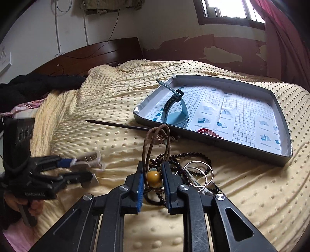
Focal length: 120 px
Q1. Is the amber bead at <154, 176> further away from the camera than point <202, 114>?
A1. No.

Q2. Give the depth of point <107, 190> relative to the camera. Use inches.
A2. Looks like 6 in.

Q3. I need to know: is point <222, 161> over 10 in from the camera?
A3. No.

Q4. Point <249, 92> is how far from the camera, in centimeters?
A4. 26 cm from the camera.

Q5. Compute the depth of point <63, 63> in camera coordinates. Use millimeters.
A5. Around 763 mm.

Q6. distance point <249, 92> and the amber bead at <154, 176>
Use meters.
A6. Around 0.37 m, point to point.

